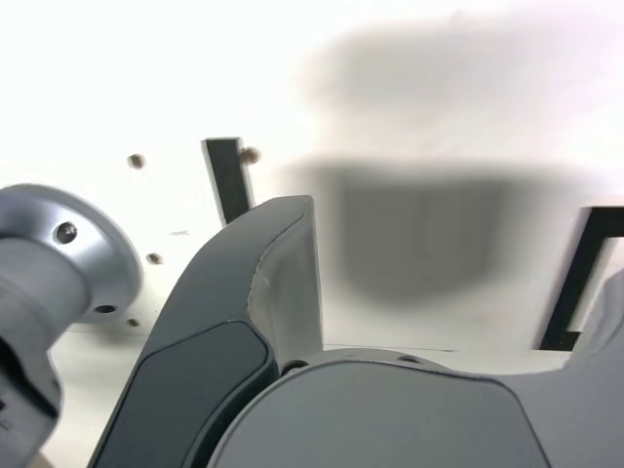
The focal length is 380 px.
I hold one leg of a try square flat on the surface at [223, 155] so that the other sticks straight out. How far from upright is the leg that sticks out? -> 0 degrees
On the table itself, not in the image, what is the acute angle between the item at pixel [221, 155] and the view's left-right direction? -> 85 degrees
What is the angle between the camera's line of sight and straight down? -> 34 degrees
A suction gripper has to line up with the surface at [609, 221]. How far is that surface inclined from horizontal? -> 1 degree
